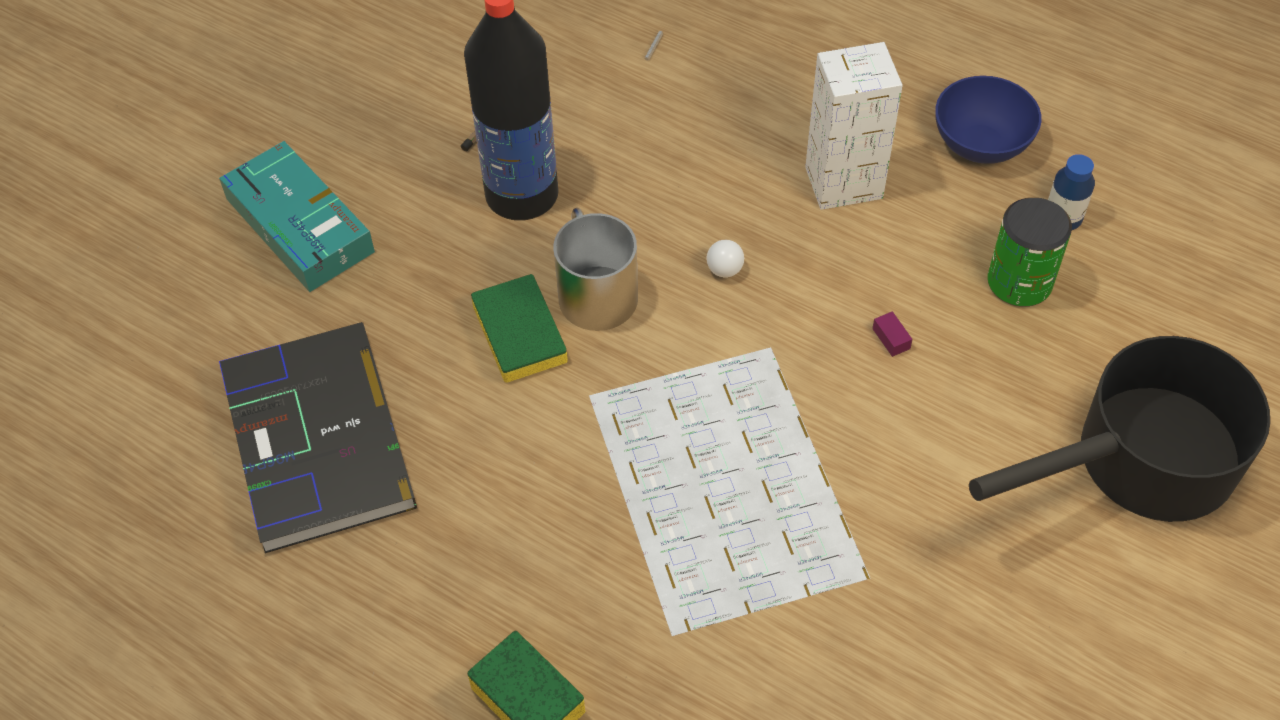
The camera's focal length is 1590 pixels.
> depth of the mug seen at x=594, y=257
I need it in meters.
1.81
> depth of the bowl seen at x=987, y=118
I need it in meters.
1.94
> depth of the bottle seen at x=1074, y=188
I need it in meters.
1.79
> depth of point x=1207, y=283
I need it in meters.
1.80
> depth of the can seen at x=1029, y=251
I need it in meters.
1.70
> depth of point x=253, y=482
I need it in meters.
1.65
> How far back from the lens is point x=533, y=155? I need it in meters.
1.78
